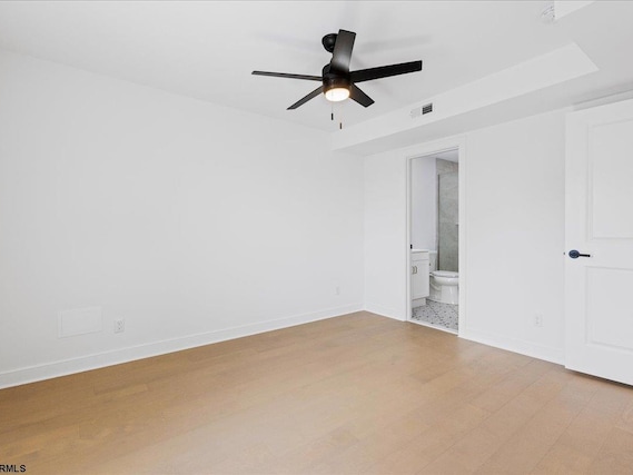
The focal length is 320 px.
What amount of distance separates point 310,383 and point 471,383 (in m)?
1.24

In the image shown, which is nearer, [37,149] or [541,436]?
[541,436]

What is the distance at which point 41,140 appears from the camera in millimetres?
2677

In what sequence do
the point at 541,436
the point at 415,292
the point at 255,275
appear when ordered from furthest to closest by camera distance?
the point at 415,292 → the point at 255,275 → the point at 541,436

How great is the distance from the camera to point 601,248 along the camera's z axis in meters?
2.41

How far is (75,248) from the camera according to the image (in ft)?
9.20

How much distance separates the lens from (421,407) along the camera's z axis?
6.96ft

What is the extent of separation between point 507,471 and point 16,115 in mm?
3983

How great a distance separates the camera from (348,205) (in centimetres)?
465

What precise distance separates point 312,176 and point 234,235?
132cm

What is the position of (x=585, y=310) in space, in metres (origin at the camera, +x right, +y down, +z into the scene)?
(2.15, 0.59, 2.49)

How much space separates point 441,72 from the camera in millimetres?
2690

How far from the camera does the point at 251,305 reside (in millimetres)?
3757

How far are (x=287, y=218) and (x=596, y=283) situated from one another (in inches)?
121

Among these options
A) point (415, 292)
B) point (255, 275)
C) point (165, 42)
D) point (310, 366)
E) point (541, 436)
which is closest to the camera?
point (541, 436)

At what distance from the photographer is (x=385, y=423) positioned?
197cm

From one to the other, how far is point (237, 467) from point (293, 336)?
202cm

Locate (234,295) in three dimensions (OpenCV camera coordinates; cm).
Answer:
(-90, 64, 363)

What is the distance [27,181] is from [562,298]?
453 cm

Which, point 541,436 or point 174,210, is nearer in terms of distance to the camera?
point 541,436

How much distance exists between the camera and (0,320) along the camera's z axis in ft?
8.35

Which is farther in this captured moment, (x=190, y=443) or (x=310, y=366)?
(x=310, y=366)

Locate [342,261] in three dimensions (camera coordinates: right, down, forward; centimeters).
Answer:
(37, 35, 457)
